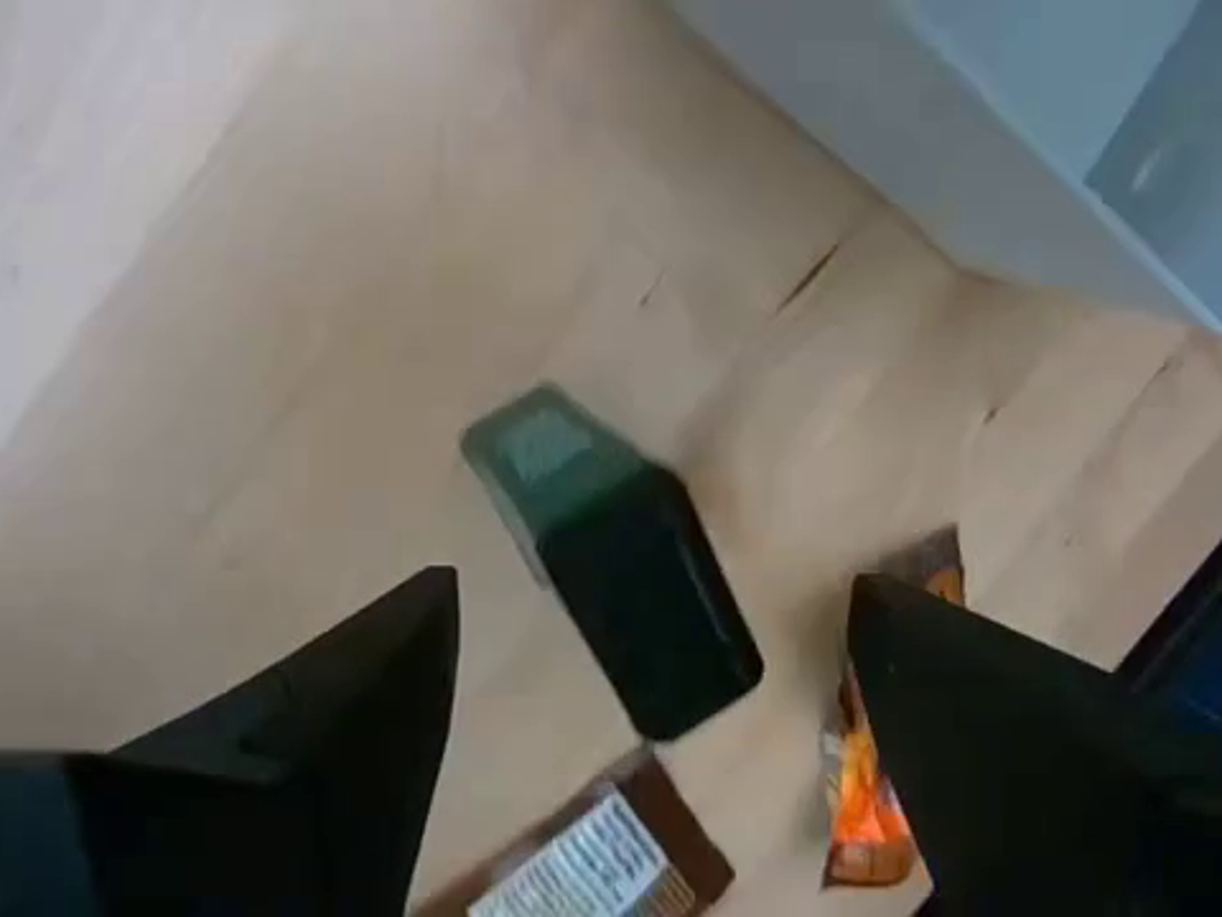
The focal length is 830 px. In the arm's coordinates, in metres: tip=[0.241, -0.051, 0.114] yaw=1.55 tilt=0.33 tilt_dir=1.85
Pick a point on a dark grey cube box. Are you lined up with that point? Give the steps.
Dark grey cube box: pixel (617, 576)
Spot straight below the gripper: (525, 499)
Error right in the image ≈ 0.015 m
Error up in the image ≈ -0.014 m
Image right, in the arm's axes = (cos(yaw), sin(yaw)) = (cos(1.55), sin(1.55)) = (0.021, 1.000)
Image up, in the arm's axes = (-sin(yaw), cos(yaw)) = (-1.000, 0.021)
Move = error right × image right + error up × image up = 0.015 × (0.021, 1.000) + (-0.014) × (-1.000, 0.021) = (0.014, 0.015) m
New position = tip + move = (0.241, -0.051) + (0.014, 0.015) = (0.255, -0.036) m
Length of the move = √(0.014² + 0.015²) = 0.021 m
Lined up (within 0.02 m)? 0.021 ≥ 0.02, so no
